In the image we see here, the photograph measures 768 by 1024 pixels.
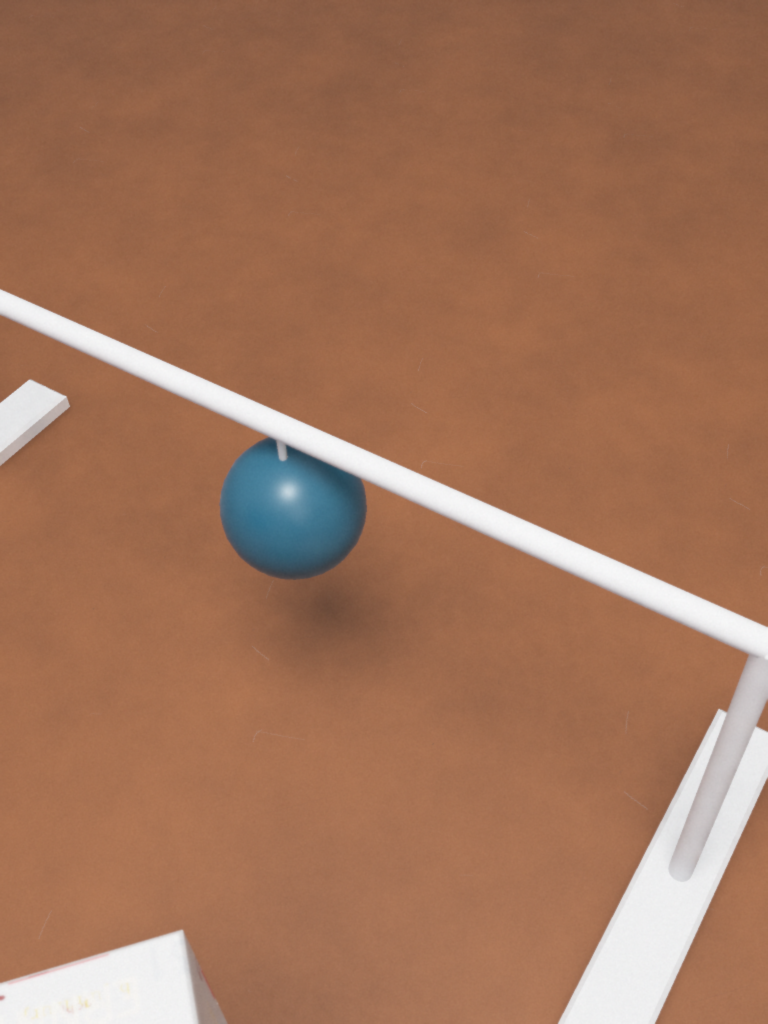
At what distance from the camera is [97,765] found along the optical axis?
49.4 centimetres

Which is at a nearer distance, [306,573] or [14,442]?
[306,573]

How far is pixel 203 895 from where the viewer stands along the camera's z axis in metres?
0.452

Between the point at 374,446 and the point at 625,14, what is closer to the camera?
the point at 374,446

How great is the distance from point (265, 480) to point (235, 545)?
0.100ft

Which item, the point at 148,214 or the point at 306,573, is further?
the point at 148,214

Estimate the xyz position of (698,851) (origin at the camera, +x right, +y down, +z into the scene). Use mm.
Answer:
(120, 129, 415)

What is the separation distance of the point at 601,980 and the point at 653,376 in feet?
1.180

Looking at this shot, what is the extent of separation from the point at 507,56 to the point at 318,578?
56.8cm

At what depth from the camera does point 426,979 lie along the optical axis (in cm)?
42.7

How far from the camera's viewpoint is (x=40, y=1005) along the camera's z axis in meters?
0.201

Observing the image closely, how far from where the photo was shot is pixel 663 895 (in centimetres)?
43.3

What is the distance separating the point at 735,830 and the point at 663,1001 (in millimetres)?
78

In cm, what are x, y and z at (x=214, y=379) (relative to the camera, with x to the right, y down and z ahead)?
(-10.3, -8.1, 66.4)

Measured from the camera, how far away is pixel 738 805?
17.99 inches

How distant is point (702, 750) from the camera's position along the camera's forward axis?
1.556 ft

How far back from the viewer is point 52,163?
834 mm

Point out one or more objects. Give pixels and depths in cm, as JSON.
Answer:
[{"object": "ball", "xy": [291, 511], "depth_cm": 39.4}]
